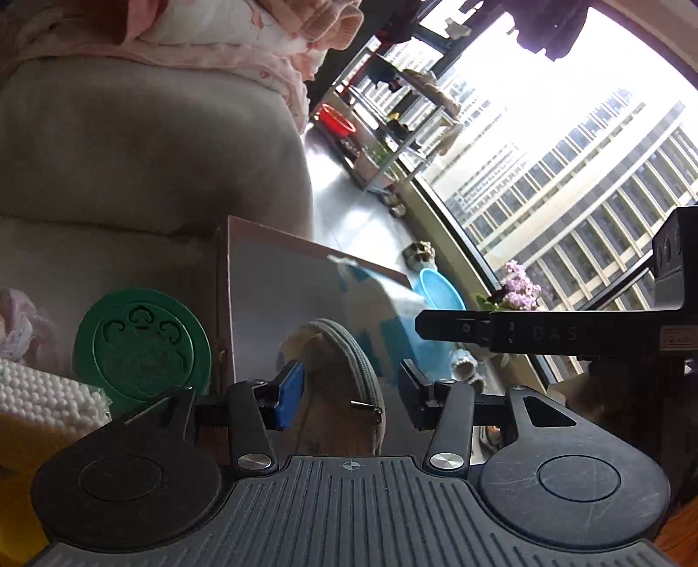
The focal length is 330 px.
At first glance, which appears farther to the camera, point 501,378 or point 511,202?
point 511,202

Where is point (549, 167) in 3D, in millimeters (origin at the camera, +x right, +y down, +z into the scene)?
(1330, -805, 1790)

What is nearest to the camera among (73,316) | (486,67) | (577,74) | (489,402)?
(489,402)

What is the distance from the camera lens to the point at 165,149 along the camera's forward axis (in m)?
0.18

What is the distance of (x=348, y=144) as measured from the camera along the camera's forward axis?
7.600ft

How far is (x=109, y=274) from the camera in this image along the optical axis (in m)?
0.20

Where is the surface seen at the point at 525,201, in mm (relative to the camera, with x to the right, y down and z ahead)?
(1180, -577, 1922)

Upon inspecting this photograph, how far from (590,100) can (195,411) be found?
246.8 centimetres

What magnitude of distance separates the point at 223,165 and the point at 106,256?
11.7cm

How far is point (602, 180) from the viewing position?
157.9 cm

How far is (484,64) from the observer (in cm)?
185.5

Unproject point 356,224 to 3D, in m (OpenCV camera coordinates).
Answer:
(0.034, -0.340, 1.755)

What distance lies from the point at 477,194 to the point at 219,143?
7.290 ft

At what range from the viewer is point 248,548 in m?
0.04

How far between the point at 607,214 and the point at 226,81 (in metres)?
2.27

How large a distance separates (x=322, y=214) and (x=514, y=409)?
1.58 m

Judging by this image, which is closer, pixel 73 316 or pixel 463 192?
pixel 73 316

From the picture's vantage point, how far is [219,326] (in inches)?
7.23

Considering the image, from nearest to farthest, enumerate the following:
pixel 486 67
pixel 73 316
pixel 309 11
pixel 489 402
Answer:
pixel 489 402 → pixel 73 316 → pixel 309 11 → pixel 486 67

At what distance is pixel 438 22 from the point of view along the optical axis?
6.540 feet

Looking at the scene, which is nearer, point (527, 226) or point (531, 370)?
point (531, 370)

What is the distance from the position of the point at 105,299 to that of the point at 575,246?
228.4 cm

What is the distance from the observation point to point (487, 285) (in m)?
1.88
